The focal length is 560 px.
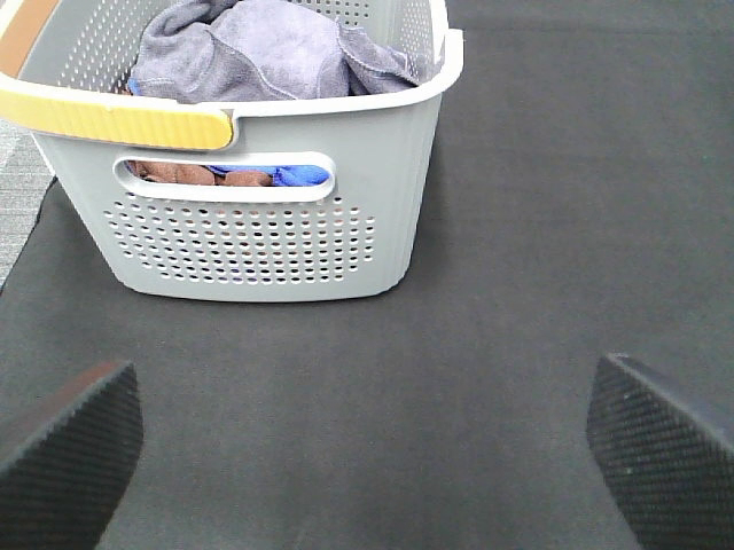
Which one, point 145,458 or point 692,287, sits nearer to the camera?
point 145,458

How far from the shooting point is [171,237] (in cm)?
36.4

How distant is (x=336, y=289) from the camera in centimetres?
41.7

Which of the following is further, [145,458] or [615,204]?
[615,204]

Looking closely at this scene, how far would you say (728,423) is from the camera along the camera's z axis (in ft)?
0.292

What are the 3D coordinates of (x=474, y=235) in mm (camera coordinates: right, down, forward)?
(93, -12, 483)

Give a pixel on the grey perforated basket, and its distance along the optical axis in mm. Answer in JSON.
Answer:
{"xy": [265, 229], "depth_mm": 354}

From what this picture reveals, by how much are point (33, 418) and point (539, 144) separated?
537 millimetres

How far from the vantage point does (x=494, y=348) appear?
413 millimetres

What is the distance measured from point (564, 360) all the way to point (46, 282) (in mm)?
393

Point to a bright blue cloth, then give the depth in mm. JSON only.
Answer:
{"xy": [301, 177], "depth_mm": 426}

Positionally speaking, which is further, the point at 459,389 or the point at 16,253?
the point at 16,253

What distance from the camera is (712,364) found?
1.342 feet

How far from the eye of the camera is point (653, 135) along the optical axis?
57.4cm

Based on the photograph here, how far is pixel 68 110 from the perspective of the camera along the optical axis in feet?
0.913

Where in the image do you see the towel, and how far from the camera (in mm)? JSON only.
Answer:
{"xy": [270, 52], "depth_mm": 501}

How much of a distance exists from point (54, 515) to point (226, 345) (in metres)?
0.324

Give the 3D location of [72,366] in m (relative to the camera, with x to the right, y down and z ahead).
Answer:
(-0.201, 0.080, 0.394)

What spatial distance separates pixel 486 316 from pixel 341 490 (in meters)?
0.166

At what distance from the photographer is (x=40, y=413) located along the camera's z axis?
93 mm
